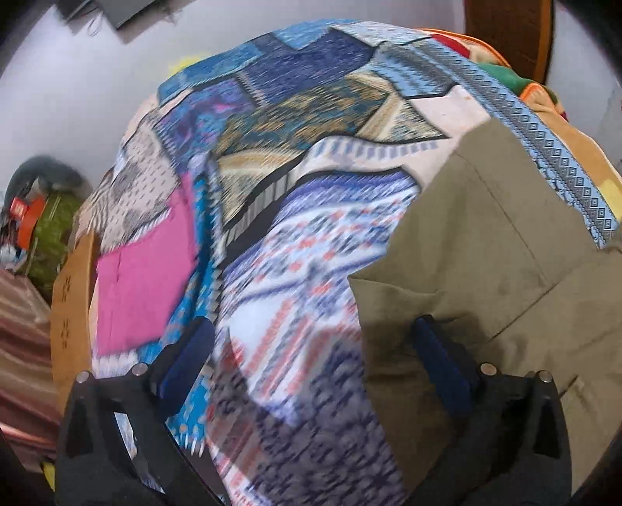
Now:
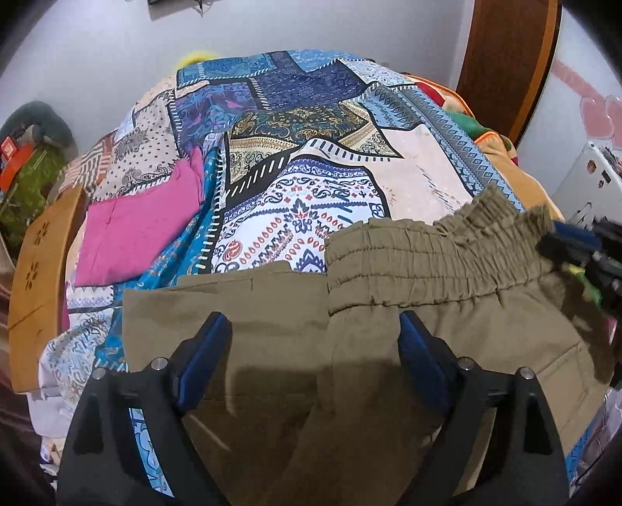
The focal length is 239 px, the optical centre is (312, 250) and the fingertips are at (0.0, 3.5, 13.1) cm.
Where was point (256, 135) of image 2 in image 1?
[244, 149]
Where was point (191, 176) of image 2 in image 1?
[183, 215]
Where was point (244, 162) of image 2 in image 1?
[236, 191]
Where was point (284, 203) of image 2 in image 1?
[292, 273]
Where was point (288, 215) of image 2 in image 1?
[301, 292]
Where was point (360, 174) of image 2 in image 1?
[402, 185]
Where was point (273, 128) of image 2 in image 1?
[264, 134]
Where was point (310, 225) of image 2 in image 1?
[337, 304]
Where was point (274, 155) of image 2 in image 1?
[269, 176]
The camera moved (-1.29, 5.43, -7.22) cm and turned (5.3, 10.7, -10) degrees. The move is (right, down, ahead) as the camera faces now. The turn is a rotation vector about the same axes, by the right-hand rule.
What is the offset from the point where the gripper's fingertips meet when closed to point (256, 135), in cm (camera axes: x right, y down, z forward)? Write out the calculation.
In image 1: (244, 149)
Lens distortion: significant, but it mostly cancels in the depth
Without the rotation = (244, 149) rotated by (-5.3, -10.7, 10) degrees = (214, 154)
Shift in x = 214 - 256 = -42 px
Pixels from centre = 214 - 312 = -98 px
Depth = (focal length * move right - pixels from centre * move ahead) / shift = (239 * (-1.29) - (-98) * (-7.22)) / (-42) = (-308.31 - 707.56) / (-42) = -1015.87 / (-42) = 24.2 cm
Right of the camera: about -6.3 cm
Down from the camera: about -12.9 cm
From the fingertips = (right, down, depth) - fingertips = (-6.3, -12.9, 24.2) - (0.0, 3.5, 13.1) = (-6.3, -16.4, 11.1) cm
Is that point where the fingertips would close? no
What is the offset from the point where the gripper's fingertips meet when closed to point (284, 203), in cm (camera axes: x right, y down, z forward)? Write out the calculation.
In image 1: (292, 273)
Lens distortion: small
Without the rotation = (292, 273) rotated by (-5.3, -10.7, 10) degrees = (239, 289)
Shift in y = 289 - 203 = 86 px
Pixels from centre = 289 - 250 = 39 px
Depth = (focal length * move down - pixels from centre * move ahead) / shift = (239 * 5.43 - 39 * (-7.22)) / 86 = (1297.77 - (-281.58)) / 86 = 1579.35 / 86 = 18.4 cm
Right of the camera = (x - centre x) * depth / focal length = (284 - 312) * 18.4 / 239 = -2.2 cm
Down from the camera = (y - centre y) * depth / focal length = (203 - 250) * 18.4 / 239 = -3.6 cm
From the fingertips = (right, down, depth) - fingertips = (-2.2, -3.6, 18.4) - (0.0, 3.5, 13.1) = (-2.2, -7.1, 5.3) cm
Is that point where the fingertips would close? no
